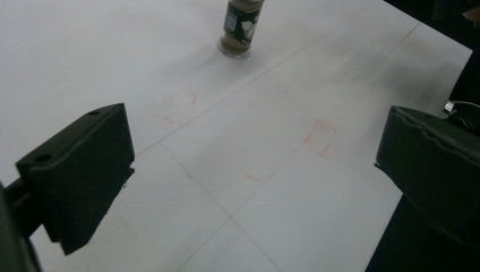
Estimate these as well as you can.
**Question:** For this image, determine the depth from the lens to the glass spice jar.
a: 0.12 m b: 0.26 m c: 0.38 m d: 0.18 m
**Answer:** b

